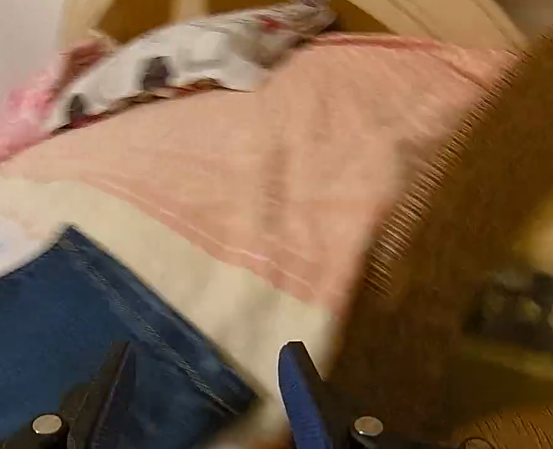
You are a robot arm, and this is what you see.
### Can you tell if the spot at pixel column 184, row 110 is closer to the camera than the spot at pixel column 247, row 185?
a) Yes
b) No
b

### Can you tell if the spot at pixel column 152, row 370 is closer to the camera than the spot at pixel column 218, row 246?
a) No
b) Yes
b

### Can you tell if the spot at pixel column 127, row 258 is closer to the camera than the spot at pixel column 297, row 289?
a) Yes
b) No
b

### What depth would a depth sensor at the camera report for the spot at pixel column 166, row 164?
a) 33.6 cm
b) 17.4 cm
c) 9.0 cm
a

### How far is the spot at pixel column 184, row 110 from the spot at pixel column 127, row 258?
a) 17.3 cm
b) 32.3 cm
b

